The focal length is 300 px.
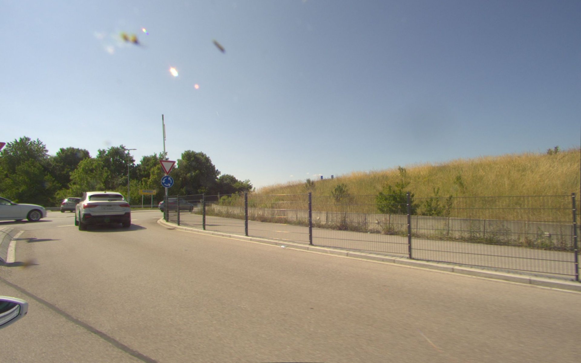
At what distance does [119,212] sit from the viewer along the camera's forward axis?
12238 mm

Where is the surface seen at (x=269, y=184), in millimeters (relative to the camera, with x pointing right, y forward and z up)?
(-2212, 30753, 249)

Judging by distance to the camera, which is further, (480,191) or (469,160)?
(469,160)

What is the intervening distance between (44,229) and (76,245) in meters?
5.34

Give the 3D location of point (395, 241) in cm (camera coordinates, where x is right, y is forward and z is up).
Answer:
(328, 934, -165)

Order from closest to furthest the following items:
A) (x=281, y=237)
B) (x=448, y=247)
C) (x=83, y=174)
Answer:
(x=448, y=247), (x=281, y=237), (x=83, y=174)

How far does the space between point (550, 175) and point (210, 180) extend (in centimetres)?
6895

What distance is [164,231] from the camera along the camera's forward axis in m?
11.3

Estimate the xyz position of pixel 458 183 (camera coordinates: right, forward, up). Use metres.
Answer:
(8.56, 15.17, 0.19)

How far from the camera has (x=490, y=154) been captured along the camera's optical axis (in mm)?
20420

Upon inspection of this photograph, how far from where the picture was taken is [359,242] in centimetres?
904

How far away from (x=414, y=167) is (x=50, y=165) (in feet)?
242

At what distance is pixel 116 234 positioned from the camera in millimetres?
10550

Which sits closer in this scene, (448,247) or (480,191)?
(448,247)

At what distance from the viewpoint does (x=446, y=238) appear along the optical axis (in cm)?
971

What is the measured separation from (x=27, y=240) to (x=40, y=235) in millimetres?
1199

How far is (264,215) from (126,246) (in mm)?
9257

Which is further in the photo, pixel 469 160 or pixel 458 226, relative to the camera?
pixel 469 160

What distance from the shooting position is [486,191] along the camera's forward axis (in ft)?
46.1

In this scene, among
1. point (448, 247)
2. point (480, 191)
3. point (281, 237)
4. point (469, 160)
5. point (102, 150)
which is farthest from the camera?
point (102, 150)

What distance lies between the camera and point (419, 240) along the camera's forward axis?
381 inches

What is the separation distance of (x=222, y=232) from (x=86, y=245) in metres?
3.82

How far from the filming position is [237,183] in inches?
3101
